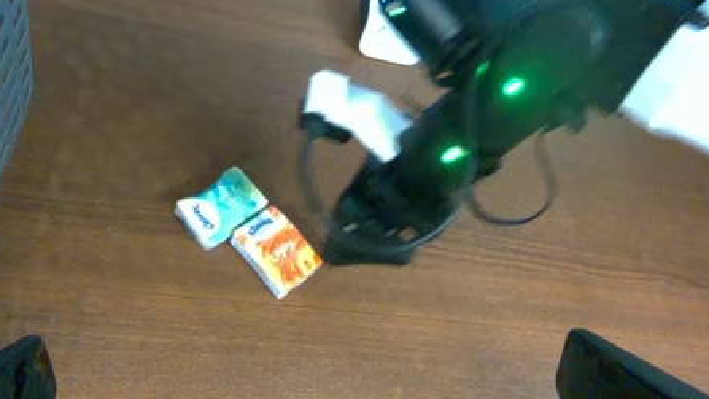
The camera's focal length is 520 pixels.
Tell me if pixel (665, 143) is beyond 140 centimeters from the camera. True or false?
False.
In terms of distance to the camera, which is greater: pixel (643, 258) or pixel (286, 299)? Tell me briefly.
Pixel (643, 258) lies farther out.
From where the camera is, is pixel (412, 23) the more distant one compared to pixel (565, 182)? True or false?
False.
Please identify which of pixel (24, 382) and pixel (678, 293) is nearest the camera. Tell me briefly.
That's pixel (24, 382).
